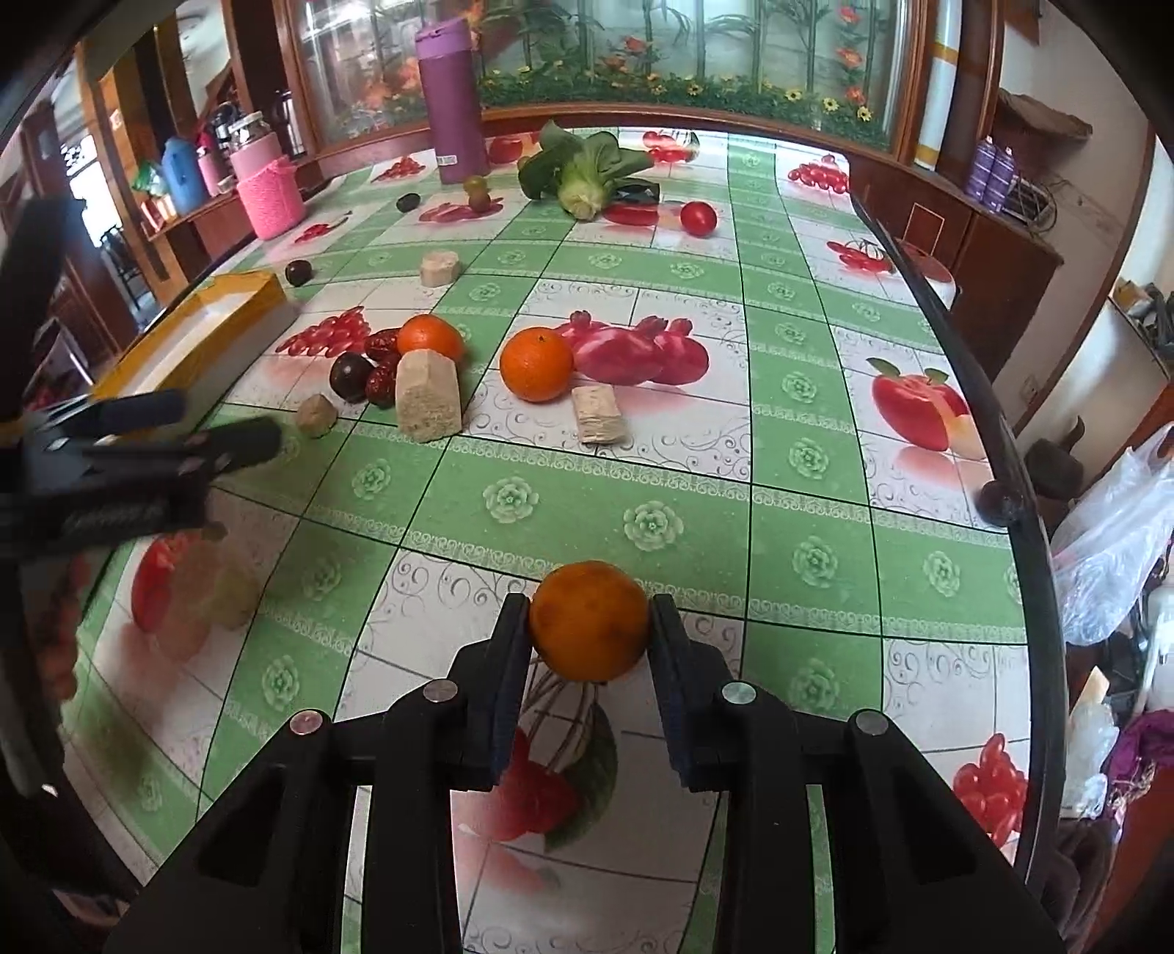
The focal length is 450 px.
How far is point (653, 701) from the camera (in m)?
0.134
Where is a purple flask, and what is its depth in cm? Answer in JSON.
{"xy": [458, 120], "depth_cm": 37.2}
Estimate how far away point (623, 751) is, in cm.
12.5
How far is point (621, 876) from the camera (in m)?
0.102
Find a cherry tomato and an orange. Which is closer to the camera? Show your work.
Cherry tomato: pixel (698, 220), depth ≈ 30.1 cm
Orange: pixel (588, 610), depth ≈ 10.4 cm
Compare the depths: 10.4 < 30.1
Answer: orange
